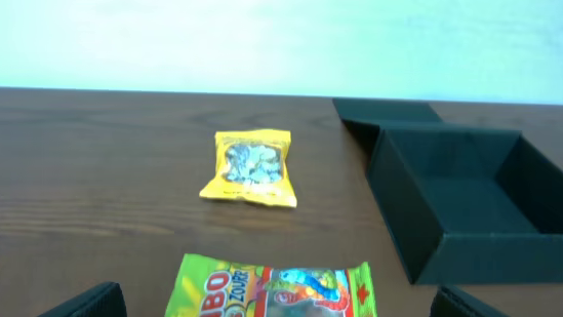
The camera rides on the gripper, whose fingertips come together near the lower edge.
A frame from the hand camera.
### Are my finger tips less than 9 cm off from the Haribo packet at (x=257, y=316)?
no

